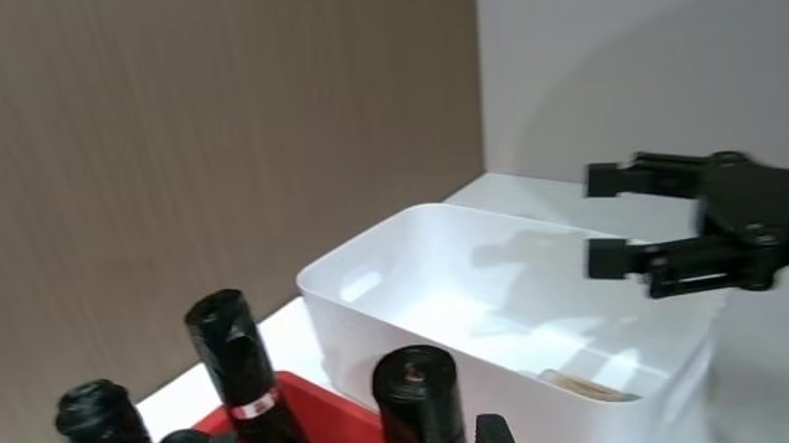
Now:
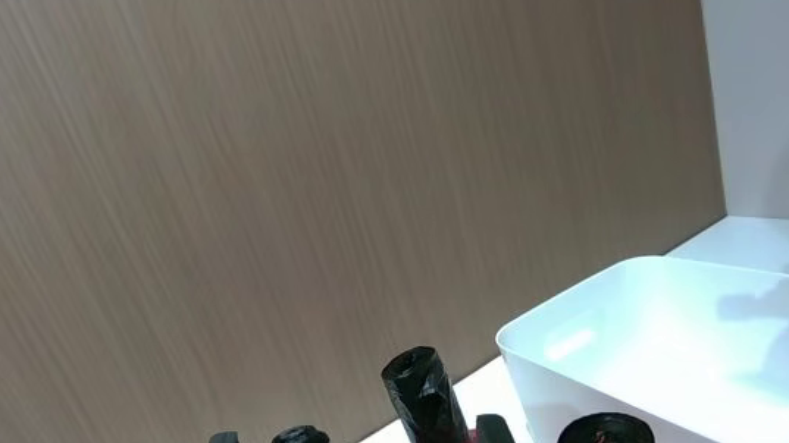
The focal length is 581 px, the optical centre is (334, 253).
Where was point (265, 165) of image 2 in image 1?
[39, 82]
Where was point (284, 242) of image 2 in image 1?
[64, 176]
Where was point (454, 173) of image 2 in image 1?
[255, 112]
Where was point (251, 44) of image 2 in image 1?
out of view
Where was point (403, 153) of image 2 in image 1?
[202, 85]
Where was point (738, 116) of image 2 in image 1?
[501, 83]
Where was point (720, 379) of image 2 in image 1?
[485, 312]
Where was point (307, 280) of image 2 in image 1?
[93, 220]
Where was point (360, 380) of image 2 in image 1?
[153, 329]
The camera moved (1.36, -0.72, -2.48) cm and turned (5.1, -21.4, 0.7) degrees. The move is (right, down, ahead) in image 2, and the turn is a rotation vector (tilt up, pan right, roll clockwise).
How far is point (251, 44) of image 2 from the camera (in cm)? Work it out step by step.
Match in image 1: out of view, so can't triangulate
Estimated depth ~ 51.7 cm
